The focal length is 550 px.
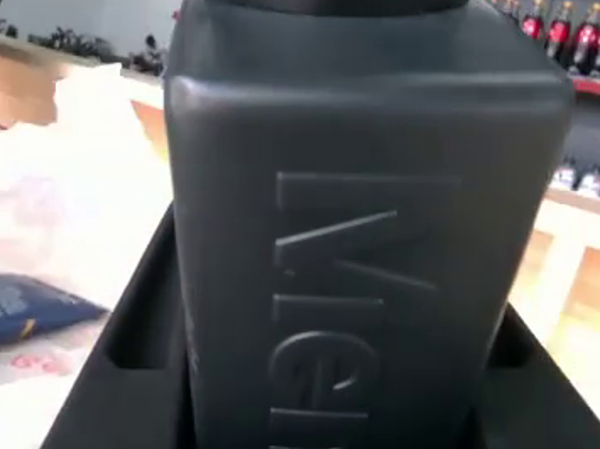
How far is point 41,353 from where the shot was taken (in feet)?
1.256

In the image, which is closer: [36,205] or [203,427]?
[203,427]

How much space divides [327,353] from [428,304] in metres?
0.013

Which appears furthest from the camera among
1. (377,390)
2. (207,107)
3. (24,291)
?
(24,291)

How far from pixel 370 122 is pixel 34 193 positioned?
46.1 cm

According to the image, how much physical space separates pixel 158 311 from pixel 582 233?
12.69 inches

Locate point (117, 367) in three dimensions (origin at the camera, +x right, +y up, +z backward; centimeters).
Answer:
(-2.7, -2.1, -7.9)

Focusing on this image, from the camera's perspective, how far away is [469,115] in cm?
5.2

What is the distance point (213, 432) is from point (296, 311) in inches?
0.97

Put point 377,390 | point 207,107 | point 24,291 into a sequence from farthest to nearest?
point 24,291
point 377,390
point 207,107

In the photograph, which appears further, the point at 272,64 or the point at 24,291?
the point at 24,291

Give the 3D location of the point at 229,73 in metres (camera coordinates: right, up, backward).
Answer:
(-0.007, 0.014, -0.051)

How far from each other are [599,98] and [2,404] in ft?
6.486

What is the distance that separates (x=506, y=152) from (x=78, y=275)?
18.92 inches

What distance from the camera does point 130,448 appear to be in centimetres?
6.8

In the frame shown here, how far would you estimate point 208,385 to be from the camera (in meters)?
0.070

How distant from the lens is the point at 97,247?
480 mm

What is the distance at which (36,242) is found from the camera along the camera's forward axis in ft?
1.525

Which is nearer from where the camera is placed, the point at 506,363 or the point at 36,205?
the point at 506,363

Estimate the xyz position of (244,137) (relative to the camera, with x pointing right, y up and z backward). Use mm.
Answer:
(-5, 8, -51)

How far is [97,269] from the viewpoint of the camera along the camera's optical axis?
0.480 m

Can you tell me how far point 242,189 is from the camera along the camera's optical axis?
55 millimetres

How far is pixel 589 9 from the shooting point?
1811 millimetres
